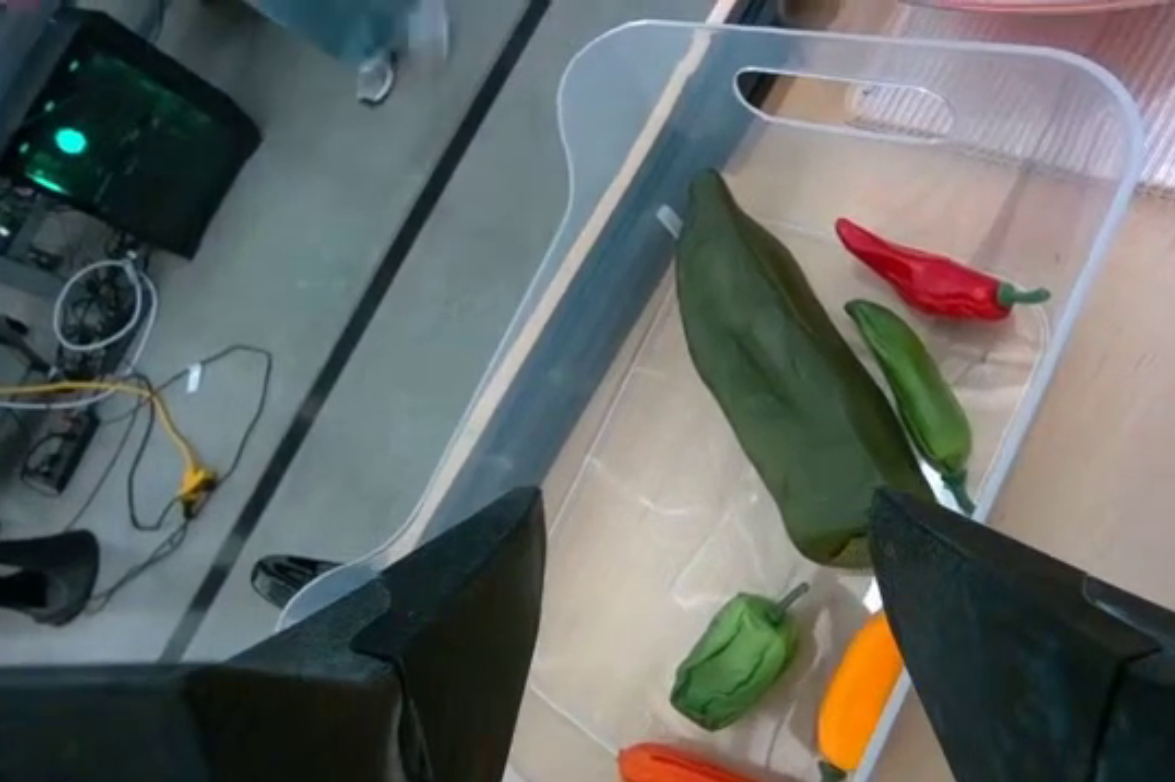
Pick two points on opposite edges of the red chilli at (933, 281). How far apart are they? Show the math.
True size: about 1.6 cm
Edge pixels: (923, 310), (943, 257)
Size in pixels = sqrt((943 - 923)^2 + (310 - 257)^2) = 57 px
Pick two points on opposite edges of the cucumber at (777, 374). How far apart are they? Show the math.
True size: about 3.8 cm
Edge pixels: (719, 407), (841, 339)
Size in pixels = sqrt((841 - 719)^2 + (407 - 339)^2) = 140 px
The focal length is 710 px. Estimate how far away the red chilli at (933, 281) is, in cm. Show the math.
Depth = focal length * true size / size in pixels = 710 * 1.6 / 57 = 19.9 cm
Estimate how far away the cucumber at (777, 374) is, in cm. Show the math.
Depth = focal length * true size / size in pixels = 710 * 3.8 / 140 = 19.3 cm
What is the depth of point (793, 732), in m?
0.19
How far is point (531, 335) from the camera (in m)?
0.25
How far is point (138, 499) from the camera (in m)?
1.94
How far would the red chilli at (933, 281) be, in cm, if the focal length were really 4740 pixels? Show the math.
Depth = focal length * true size / size in pixels = 4740 * 1.6 / 57 = 133.1 cm
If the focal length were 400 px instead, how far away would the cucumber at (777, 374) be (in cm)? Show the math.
Depth = focal length * true size / size in pixels = 400 * 3.8 / 140 = 10.9 cm
